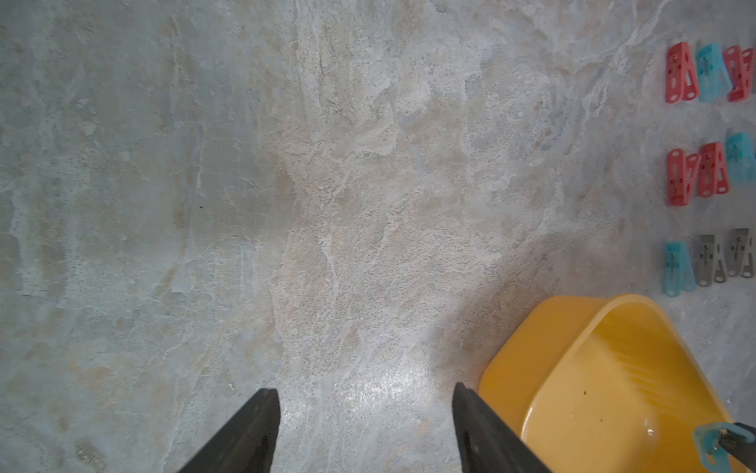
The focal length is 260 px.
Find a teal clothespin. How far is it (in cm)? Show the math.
Position in the image: (678, 268)
Edges: (679, 241), (679, 294)
Span in the image = 294 − 241 = 53 px
Actual span ≈ 5.4 cm
Distance = focal length × actual span / span in the image = 260 × 5.4 / 53 = 26.5 cm
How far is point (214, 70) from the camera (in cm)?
18.4
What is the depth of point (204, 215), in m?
0.184
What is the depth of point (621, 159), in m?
0.270
